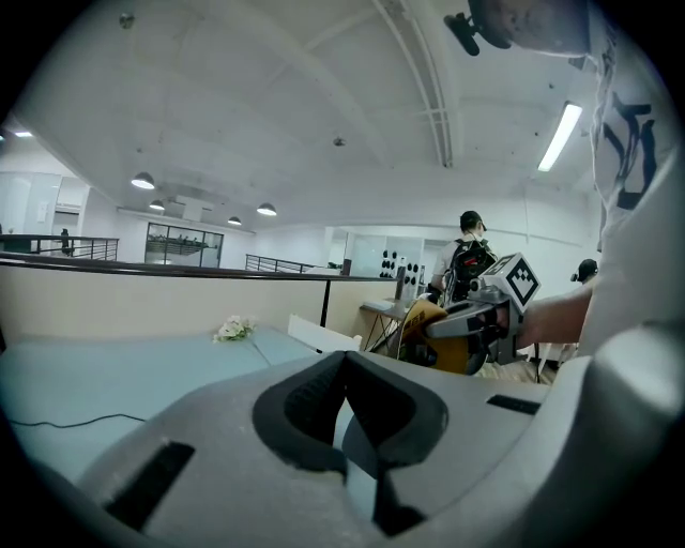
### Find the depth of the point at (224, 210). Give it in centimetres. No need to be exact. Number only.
503

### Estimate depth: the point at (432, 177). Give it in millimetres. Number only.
2764

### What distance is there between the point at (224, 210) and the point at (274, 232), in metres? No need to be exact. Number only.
2.24

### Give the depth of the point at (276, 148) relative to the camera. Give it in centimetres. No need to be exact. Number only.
297

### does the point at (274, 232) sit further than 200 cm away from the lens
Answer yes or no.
yes

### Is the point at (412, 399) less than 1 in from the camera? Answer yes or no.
no

